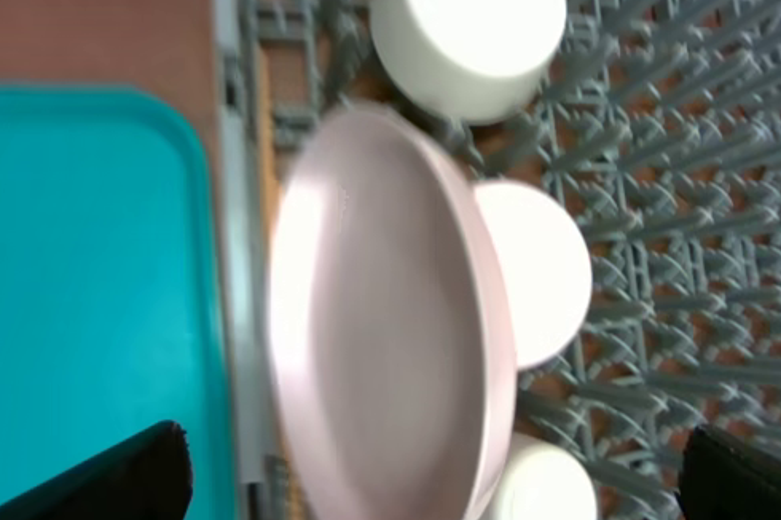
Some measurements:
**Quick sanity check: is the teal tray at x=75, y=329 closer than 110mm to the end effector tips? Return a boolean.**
False

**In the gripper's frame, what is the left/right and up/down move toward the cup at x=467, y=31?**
17mm to the right and 68mm up

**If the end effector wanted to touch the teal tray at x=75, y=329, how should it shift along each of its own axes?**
201mm to the left, 82mm down and 171mm forward

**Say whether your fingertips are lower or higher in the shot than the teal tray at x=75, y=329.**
Lower

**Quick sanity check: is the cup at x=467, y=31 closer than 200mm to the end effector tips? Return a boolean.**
False

